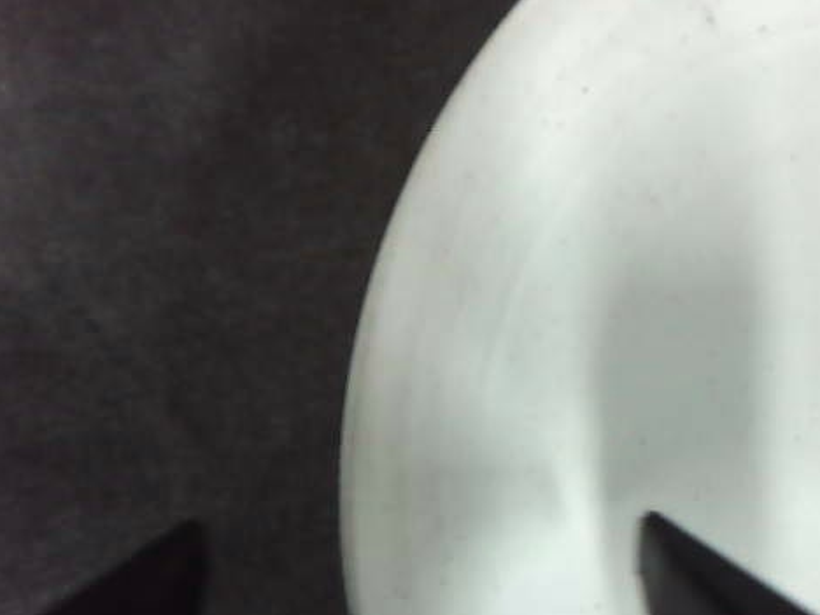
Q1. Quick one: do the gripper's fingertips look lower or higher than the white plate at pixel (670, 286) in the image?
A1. Lower.

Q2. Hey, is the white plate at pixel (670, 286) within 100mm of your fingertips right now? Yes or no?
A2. Yes.

